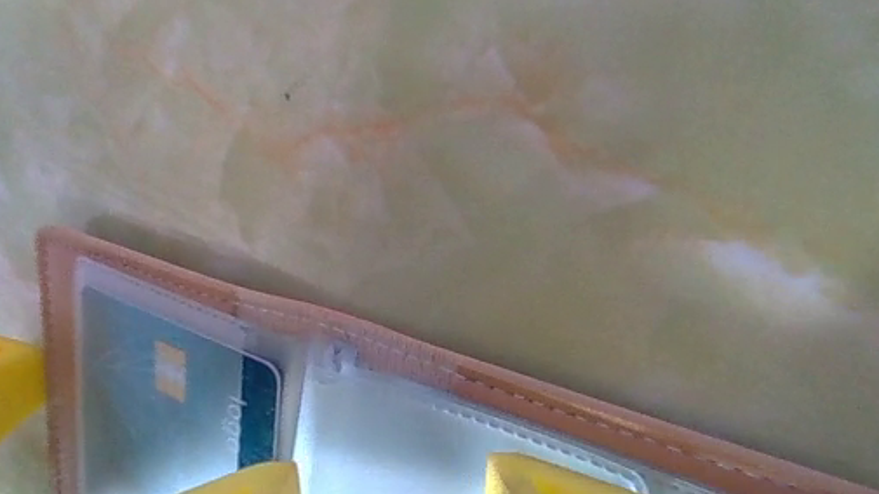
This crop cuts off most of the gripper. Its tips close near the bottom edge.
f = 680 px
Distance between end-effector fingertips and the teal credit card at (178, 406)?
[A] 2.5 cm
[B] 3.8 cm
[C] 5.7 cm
[C] 5.7 cm
